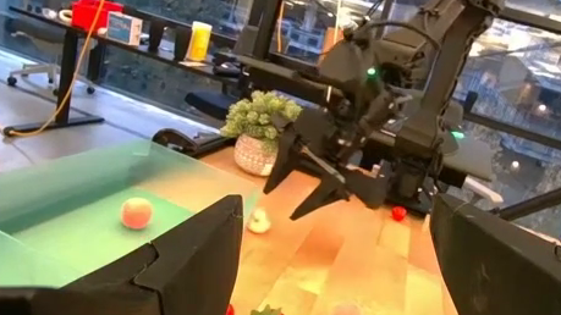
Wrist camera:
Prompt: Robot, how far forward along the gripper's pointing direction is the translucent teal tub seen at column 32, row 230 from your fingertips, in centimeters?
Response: 24.0 centimeters

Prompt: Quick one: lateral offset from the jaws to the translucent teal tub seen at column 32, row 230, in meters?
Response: 0.275 meters to the left

